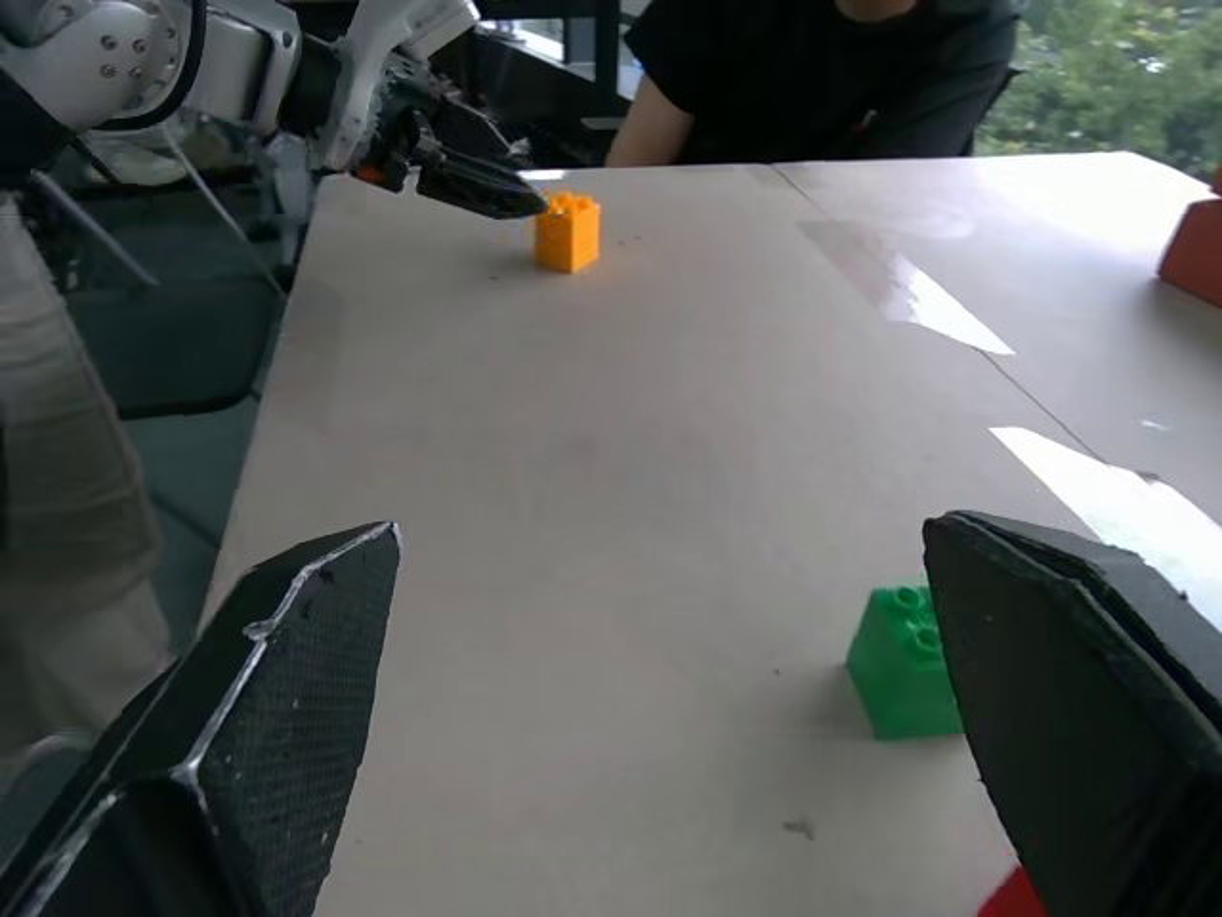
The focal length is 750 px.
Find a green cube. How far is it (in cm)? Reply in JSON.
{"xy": [904, 661], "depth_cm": 20.8}
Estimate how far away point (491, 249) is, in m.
0.511
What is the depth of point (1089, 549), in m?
0.076
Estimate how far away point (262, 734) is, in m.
0.064
